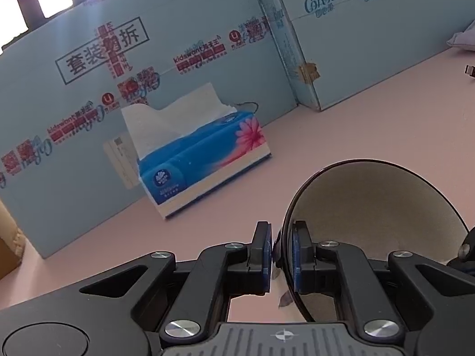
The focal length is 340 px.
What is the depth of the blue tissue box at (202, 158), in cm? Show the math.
True size ~ 15.5 cm
Edges: (147, 192), (259, 125)
Apparent size = sqrt((259 - 147)**2 + (192 - 125)**2) = 131 px
Distance from the camera = focal length * true size / apparent size = 340 * 15.5 / 131 = 40.2 cm
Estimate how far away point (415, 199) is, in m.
0.19
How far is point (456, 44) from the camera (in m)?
0.52
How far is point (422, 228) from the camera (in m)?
0.18
